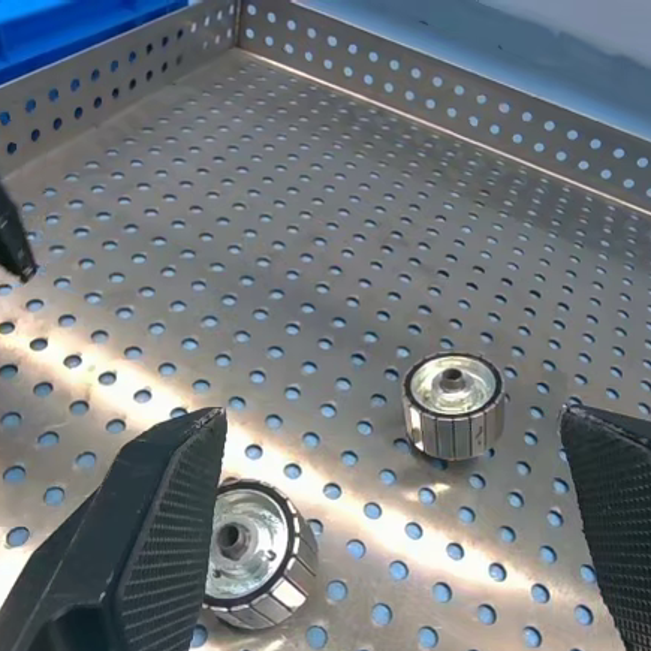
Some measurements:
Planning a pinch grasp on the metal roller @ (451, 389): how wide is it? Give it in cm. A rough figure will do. 4
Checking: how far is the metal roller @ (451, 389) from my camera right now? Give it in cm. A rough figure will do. 23
